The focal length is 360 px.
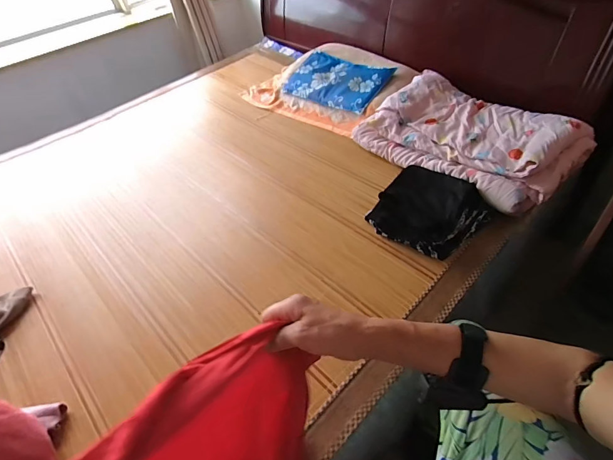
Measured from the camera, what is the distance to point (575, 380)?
0.303 meters

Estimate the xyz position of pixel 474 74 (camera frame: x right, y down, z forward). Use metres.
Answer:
(0.733, -0.677, 1.492)

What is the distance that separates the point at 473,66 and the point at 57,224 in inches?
63.11

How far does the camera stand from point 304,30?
64.94 inches

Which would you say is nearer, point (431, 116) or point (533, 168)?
point (533, 168)

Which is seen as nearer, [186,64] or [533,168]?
[533,168]

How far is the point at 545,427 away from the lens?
47.8cm

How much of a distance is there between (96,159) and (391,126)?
1.022 metres

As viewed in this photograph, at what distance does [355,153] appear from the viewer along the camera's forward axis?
1090 millimetres

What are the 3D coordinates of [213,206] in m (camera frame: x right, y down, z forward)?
(-0.254, -0.065, 1.050)

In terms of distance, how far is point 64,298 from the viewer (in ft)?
2.912

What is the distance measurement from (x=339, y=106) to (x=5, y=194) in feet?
3.614

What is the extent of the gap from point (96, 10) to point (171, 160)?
1205 millimetres

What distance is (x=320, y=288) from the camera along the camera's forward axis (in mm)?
786

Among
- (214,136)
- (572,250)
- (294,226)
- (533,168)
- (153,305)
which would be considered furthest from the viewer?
(214,136)

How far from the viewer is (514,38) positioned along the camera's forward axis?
1129 millimetres

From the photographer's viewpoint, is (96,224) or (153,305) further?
(96,224)

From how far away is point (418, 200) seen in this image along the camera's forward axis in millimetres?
837

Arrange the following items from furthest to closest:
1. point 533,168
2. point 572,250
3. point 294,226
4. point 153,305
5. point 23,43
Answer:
point 23,43, point 572,250, point 294,226, point 153,305, point 533,168

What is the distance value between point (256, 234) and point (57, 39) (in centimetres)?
168.9

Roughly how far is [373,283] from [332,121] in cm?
67.8

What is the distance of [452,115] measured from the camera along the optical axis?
0.959m

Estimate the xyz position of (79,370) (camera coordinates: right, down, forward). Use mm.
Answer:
(-430, 270, 749)
